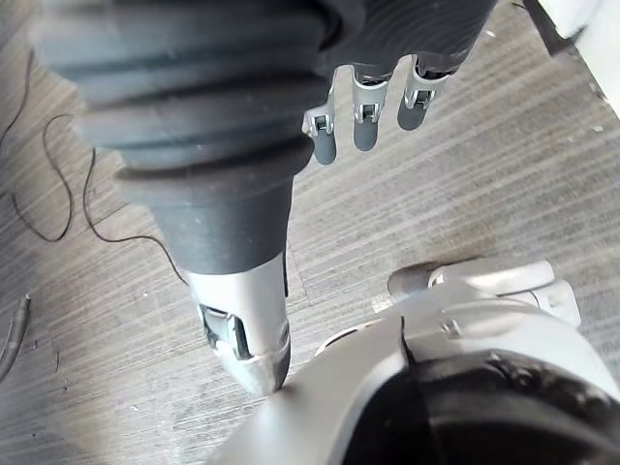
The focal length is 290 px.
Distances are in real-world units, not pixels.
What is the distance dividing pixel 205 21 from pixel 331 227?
55.7cm

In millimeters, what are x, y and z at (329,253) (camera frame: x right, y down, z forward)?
(55, 19, 589)

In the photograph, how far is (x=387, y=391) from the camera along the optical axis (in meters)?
0.074

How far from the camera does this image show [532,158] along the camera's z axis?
486 millimetres

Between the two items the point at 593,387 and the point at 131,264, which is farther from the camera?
the point at 131,264

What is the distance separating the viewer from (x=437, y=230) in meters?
0.526

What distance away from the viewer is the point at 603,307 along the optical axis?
44.8 centimetres

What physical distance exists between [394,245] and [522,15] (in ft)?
1.507

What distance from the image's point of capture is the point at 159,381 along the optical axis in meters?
0.698

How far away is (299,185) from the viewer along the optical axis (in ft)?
2.033

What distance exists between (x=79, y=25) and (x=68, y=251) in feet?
3.342

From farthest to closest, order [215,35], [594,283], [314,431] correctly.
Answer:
1. [594,283]
2. [314,431]
3. [215,35]

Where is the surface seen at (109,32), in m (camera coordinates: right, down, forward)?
(-0.024, -0.026, 0.036)

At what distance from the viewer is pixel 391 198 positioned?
554 mm

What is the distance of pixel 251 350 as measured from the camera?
0.063 meters

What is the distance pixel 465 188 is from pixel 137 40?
57.4cm

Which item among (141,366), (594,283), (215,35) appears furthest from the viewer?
(141,366)

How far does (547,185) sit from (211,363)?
0.732 m

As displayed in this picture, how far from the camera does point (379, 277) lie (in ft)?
1.816

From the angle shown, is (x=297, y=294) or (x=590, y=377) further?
(x=297, y=294)

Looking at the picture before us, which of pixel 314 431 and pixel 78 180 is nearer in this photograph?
pixel 314 431

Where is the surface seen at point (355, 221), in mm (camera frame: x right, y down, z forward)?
(103, -45, 575)
